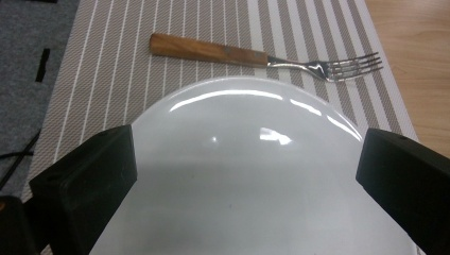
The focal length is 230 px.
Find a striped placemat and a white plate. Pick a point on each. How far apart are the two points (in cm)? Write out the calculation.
Striped placemat: pixel (115, 79), depth: about 17.9 cm
White plate: pixel (245, 188), depth: about 15.8 cm
Offset in the image plane: about 12.8 cm
Depth offset = 17.9 - 15.8 = 2.1 cm
Distance = sqrt(offset in the image plane^2 + depth offset^2) = sqrt(12.8^2 + 2.1^2) = 13.0 cm
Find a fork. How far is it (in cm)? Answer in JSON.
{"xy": [172, 46], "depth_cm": 18.3}
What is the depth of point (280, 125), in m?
0.177
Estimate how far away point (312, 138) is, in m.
0.178
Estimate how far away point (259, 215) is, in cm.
15.4
